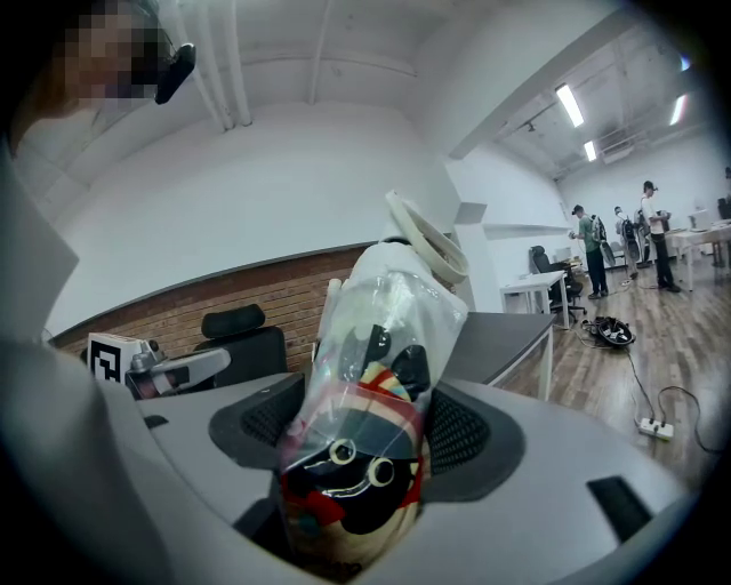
closer to camera (pixel column 500, row 285 vs pixel column 313, row 327): Pixel column 313, row 327
depth at pixel column 272, row 200: 1.1 m
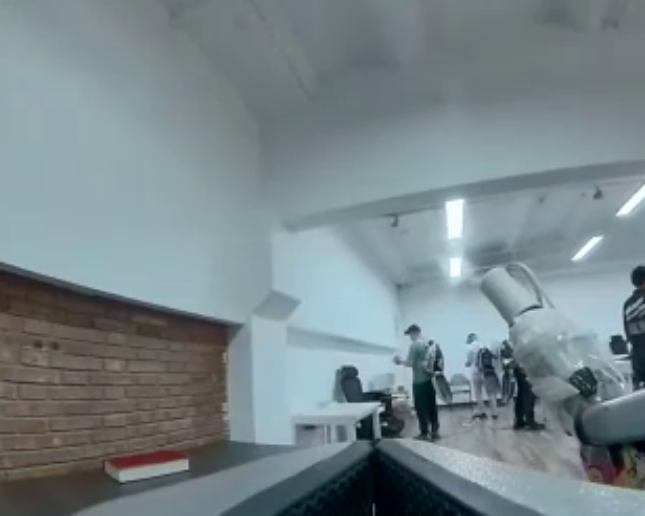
closer to camera (pixel column 382, row 288 vs pixel column 595, row 129): Pixel column 595, row 129
depth at pixel column 199, row 198: 1.9 m
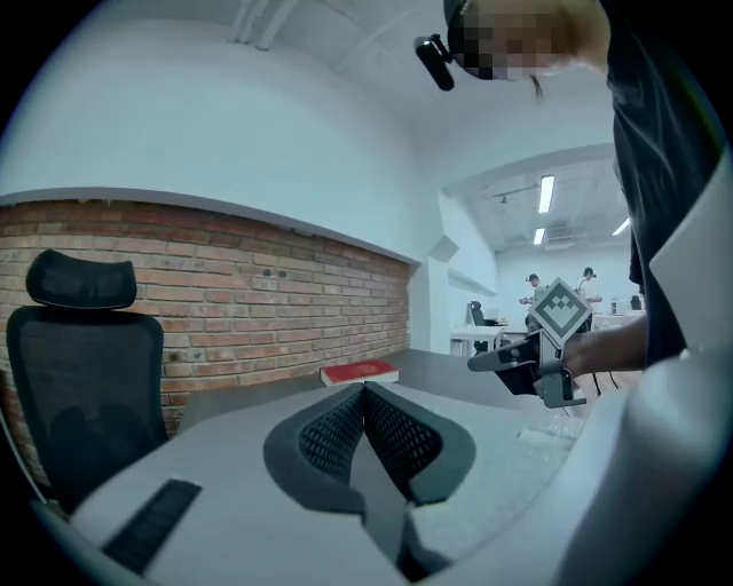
closer to camera (pixel column 407, row 182 vs pixel column 470, row 354): Pixel column 407, row 182
depth at pixel column 466, row 183: 1.3 m
